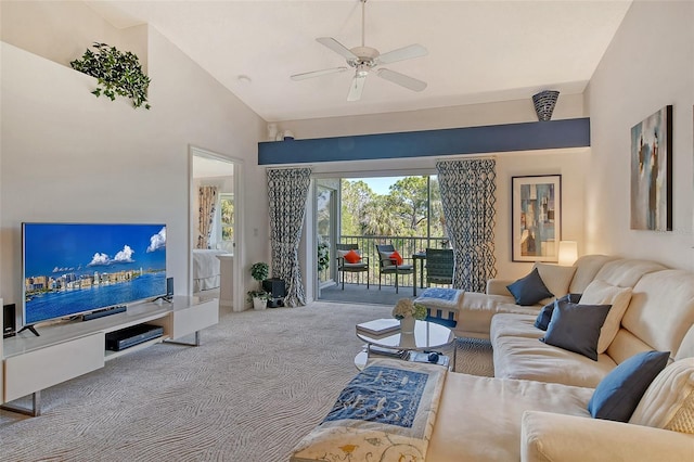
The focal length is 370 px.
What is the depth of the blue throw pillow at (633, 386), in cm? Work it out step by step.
Edge pixels: (650, 350), (603, 419)
Physical size ≈ 31.2 cm
Size in pixels = √((650 - 603)² + (419 - 350)²) = 83 px
Depth = focal length × physical size / size in pixels = 370 × 31.2 / 83 = 139.1 cm
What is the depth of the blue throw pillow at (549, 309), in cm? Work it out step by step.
Edge pixels: (537, 328), (578, 293)
Physical size ≈ 41.7 cm
Size in pixels = √((578 - 537)² + (328 - 293)²) = 54 px
Depth = focal length × physical size / size in pixels = 370 × 41.7 / 54 = 285.7 cm
